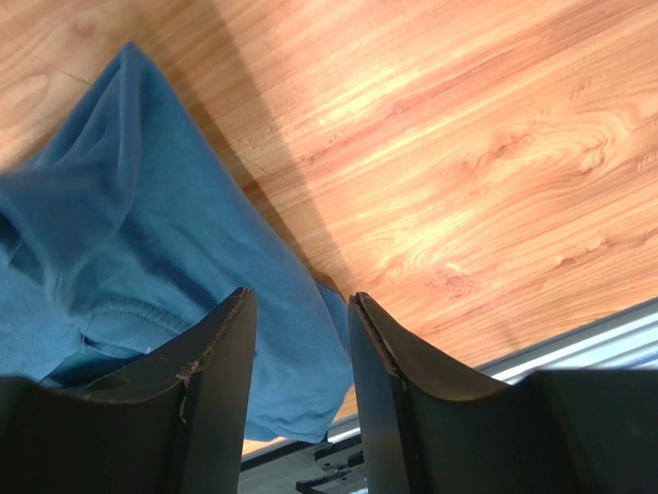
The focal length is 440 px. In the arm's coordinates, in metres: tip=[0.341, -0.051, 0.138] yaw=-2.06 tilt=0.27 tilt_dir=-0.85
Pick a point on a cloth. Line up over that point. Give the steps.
Cloth: pixel (101, 213)
Where the gripper would land: (280, 149)
Gap right in the picture ≈ -0.094 m
Gap up in the picture ≈ -0.015 m
Picture right, in the arm's axes = (cos(yaw), sin(yaw)) = (cos(-2.06), sin(-2.06)) = (-0.470, -0.883)
Picture up, in the arm's axes = (-sin(yaw), cos(yaw)) = (0.883, -0.470)
Move = gap right × picture right + gap up × picture up = -0.094 × (-0.470, -0.883) + (-0.015) × (0.883, -0.470) = (0.031, 0.090) m
Goal = tip + move = (0.341, -0.051) + (0.031, 0.090) = (0.372, 0.039) m
Length of the move = √(0.031² + 0.090²) = 0.095 m
Lined up before the move (within 0.02 m)? 0.095 ≥ 0.02, so no
